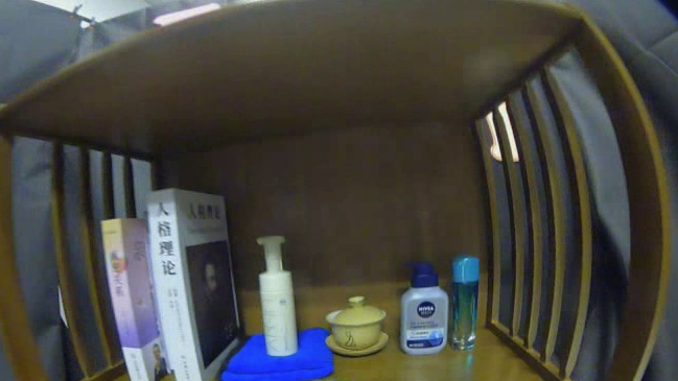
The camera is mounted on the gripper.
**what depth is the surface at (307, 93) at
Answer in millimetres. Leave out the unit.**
378

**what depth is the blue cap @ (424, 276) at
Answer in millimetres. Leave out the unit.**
415

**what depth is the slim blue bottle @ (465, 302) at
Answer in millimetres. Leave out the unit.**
410

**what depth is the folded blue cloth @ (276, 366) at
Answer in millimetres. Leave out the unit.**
344

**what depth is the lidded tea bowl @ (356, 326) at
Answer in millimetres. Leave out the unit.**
402

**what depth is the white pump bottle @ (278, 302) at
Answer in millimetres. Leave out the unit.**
409

